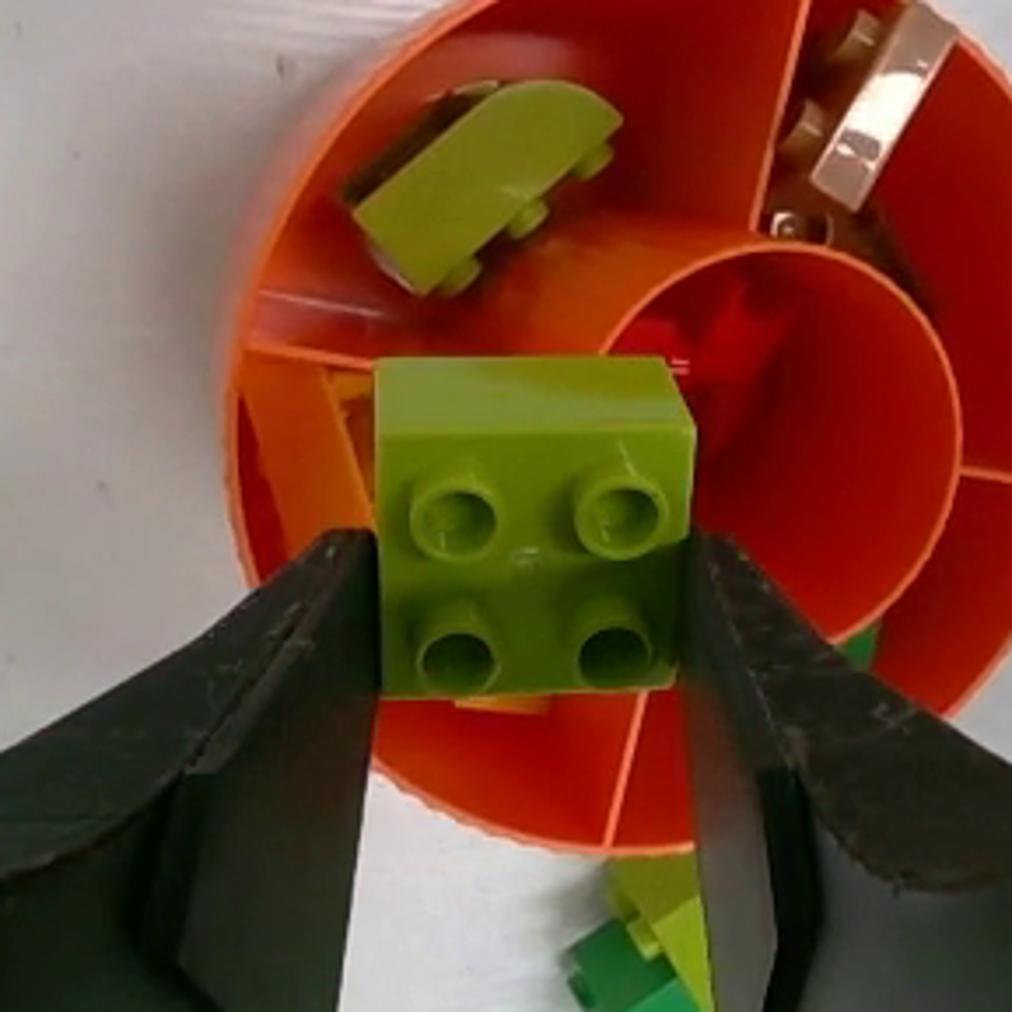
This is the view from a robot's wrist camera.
<question>Does the lime brick surpass 0.58 inches in width? Yes or no?</question>
<answer>yes</answer>
<question>what depth is the lime brick at
No need to be exact.</question>
<answer>Its depth is about 5 inches.</answer>
<question>Measure how far the lime brick seen at (534, 506) and the orange dish seen at (1003, 306) are from each other. No need to be exact.</question>
<answer>I get 6 inches.</answer>
